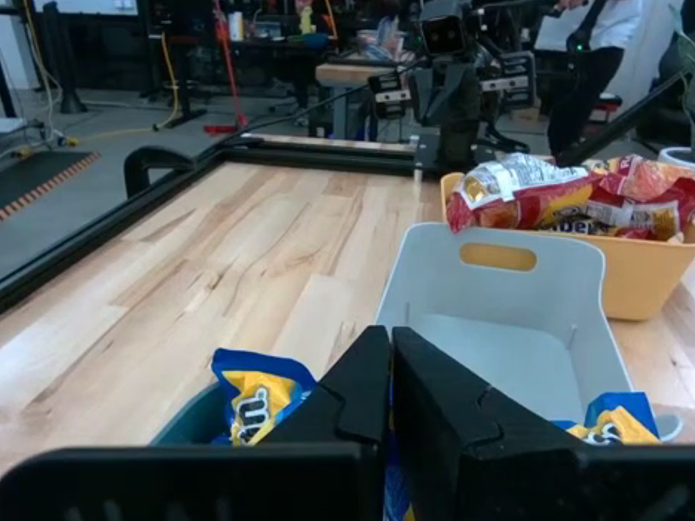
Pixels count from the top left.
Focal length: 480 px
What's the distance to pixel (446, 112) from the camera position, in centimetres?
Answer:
The distance from the camera to pixel (446, 112) is 50.7cm.
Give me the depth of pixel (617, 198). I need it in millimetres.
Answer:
The z-distance from the camera to pixel (617, 198) is 377mm.
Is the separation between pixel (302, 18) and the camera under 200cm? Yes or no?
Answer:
no
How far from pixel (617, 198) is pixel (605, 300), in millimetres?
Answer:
The actual distance between pixel (605, 300) and pixel (617, 198) is close to 87mm.
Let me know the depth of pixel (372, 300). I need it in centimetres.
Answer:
The distance between the lens and pixel (372, 300) is 44.0cm.
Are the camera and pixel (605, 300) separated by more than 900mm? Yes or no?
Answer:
no
